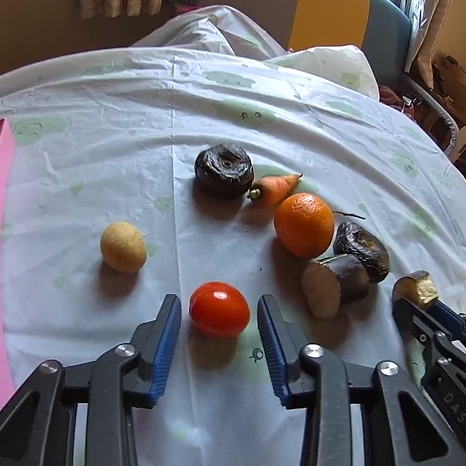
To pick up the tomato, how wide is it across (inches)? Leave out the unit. 1.1
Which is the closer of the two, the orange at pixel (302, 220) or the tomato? tomato
